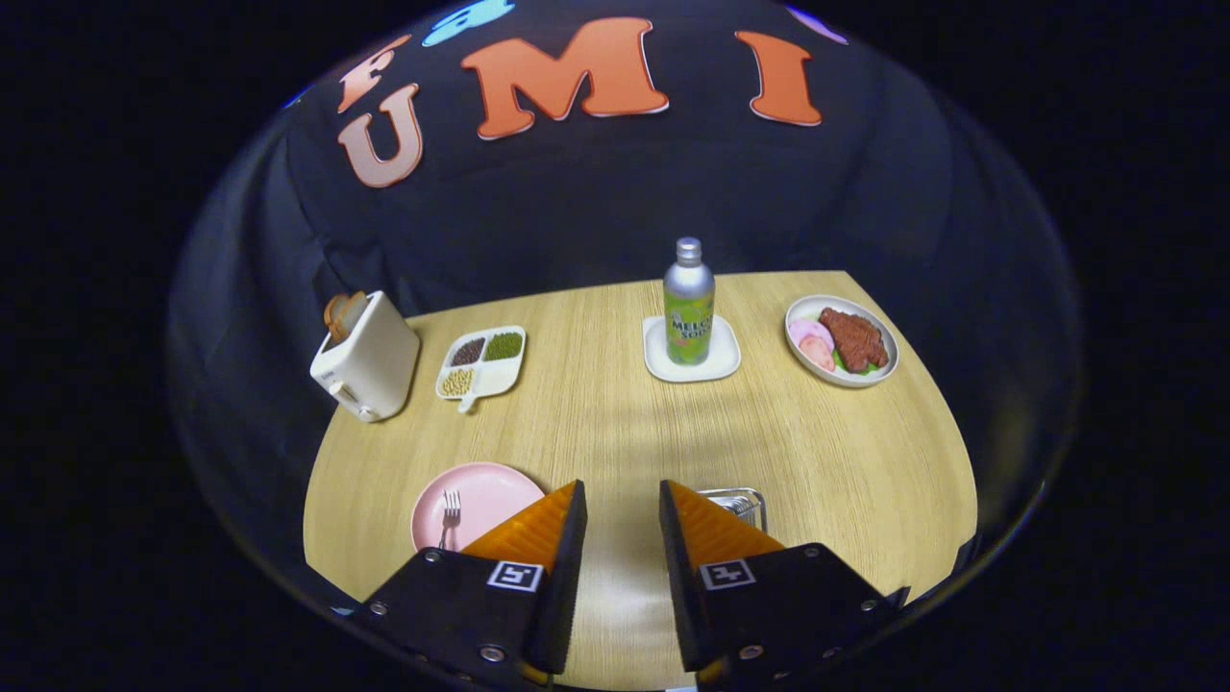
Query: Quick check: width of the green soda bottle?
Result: about 2.2 inches
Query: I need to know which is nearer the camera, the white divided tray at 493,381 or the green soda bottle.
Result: the green soda bottle
